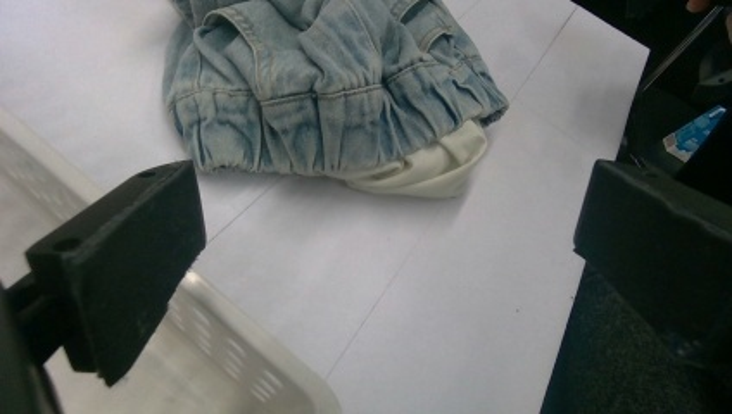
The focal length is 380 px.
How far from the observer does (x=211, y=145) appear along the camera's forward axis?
0.207 metres

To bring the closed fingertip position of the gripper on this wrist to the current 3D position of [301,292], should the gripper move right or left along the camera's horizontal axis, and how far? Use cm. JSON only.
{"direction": "left", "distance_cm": 4.0}

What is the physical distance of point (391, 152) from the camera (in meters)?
0.221

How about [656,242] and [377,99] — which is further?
[377,99]

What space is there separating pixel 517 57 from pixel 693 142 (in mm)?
633

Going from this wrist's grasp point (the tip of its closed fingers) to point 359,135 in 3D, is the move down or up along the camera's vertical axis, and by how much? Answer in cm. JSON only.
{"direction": "up", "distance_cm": 3.4}

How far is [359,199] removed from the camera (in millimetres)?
242

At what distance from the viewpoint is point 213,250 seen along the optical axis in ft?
0.654

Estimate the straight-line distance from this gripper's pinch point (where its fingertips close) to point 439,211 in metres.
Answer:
0.154

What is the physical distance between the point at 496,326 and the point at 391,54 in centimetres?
17.6

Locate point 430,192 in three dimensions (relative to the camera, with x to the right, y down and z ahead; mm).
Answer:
(41, -10, 239)

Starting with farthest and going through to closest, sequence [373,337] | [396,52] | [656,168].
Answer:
[656,168] > [396,52] > [373,337]

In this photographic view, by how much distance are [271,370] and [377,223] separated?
0.136 meters

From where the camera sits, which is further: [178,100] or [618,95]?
[618,95]

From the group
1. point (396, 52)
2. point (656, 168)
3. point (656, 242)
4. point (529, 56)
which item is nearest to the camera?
point (656, 242)

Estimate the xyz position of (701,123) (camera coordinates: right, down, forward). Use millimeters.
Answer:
(662, -166, 734)

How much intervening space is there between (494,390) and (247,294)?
14.4 centimetres

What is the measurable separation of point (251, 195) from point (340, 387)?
0.117 m

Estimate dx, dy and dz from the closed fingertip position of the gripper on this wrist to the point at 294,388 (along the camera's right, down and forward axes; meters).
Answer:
(-0.026, 0.057, 0.001)

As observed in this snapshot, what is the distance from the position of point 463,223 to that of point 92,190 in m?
0.208

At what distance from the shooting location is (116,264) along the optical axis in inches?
2.38

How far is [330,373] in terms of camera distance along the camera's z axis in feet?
0.610

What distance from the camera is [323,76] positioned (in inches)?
7.29

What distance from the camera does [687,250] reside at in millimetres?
64

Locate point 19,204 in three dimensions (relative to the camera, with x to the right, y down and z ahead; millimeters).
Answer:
(-168, -1, 181)

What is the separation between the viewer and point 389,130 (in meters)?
0.221
